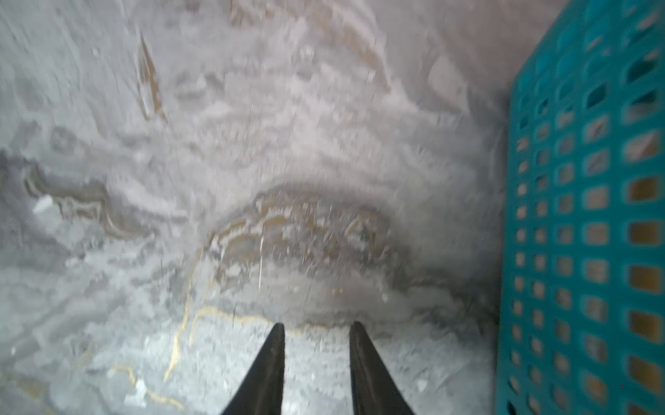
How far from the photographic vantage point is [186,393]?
12.7cm

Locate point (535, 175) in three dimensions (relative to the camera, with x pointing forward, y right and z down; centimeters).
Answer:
(10.7, 10.1, -1.2)

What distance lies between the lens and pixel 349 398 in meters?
0.125

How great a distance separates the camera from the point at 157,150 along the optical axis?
0.462ft

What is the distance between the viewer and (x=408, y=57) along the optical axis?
14.2 centimetres

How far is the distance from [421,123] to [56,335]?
0.786ft

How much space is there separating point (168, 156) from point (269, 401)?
5.23 inches

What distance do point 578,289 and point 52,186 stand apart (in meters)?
0.260

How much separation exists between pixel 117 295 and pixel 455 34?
248 mm

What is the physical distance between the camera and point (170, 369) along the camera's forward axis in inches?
5.06

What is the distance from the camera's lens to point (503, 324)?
0.386 feet

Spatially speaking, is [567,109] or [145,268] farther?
[145,268]

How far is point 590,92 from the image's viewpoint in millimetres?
84

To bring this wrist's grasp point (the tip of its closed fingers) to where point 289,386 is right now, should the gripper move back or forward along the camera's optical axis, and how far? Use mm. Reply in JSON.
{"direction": "forward", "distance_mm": 32}

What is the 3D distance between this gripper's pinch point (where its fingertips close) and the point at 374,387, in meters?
0.036

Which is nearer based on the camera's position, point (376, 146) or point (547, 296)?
point (547, 296)

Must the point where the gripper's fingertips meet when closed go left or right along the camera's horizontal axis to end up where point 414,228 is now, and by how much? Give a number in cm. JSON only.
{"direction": "right", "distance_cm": 5.7}

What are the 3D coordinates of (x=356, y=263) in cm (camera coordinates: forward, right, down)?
(13.1, 2.2, 3.2)

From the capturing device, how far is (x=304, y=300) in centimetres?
13.0

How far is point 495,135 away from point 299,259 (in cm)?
13.3

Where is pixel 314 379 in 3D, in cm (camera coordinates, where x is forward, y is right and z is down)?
(12.6, -0.1, 9.0)

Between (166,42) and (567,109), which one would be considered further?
(166,42)

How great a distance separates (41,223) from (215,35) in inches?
5.91

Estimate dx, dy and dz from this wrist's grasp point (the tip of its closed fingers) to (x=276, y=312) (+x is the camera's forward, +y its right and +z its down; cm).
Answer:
(3.5, -2.2, 0.7)

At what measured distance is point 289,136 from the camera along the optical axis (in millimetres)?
139
